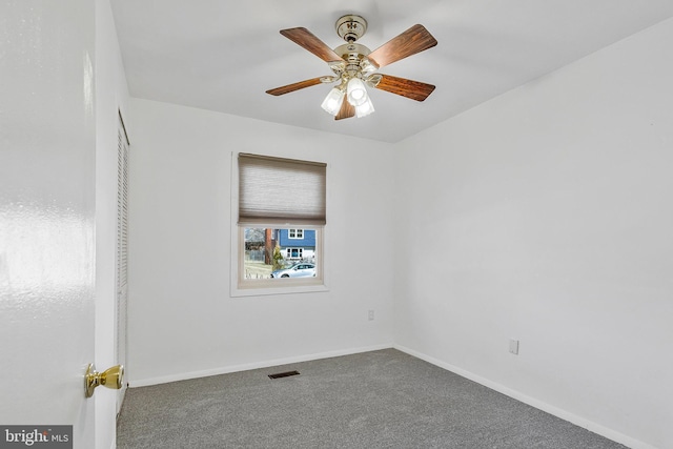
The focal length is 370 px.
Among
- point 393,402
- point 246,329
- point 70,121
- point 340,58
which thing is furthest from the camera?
point 246,329

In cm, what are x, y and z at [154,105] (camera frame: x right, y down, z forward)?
(-170, -110, 340)

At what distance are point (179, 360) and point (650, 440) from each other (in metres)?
3.58

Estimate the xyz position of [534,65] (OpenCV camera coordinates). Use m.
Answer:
(1.48, -1.19, 2.74)

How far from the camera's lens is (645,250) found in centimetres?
230

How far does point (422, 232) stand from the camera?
419 cm

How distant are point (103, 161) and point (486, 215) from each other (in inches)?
119

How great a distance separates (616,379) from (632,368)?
0.44ft

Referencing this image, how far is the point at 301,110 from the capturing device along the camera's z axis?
3641 mm

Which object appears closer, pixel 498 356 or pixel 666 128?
pixel 666 128

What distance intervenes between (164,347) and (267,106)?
96.8 inches

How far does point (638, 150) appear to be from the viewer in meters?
2.34

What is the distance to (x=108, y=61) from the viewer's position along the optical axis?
1.99m

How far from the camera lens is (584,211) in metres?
2.62

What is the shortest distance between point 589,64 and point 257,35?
2.32m

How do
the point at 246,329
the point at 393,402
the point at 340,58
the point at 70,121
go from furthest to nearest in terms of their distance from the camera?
the point at 246,329
the point at 393,402
the point at 340,58
the point at 70,121

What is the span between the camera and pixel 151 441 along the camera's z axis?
237 centimetres

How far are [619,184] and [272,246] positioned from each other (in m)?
3.12

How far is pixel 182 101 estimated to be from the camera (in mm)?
3414

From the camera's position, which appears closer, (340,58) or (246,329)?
(340,58)

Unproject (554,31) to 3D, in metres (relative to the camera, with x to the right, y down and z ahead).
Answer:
(1.37, -1.22, 2.30)

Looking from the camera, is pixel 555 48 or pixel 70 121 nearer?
pixel 70 121

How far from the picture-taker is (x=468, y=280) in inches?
140
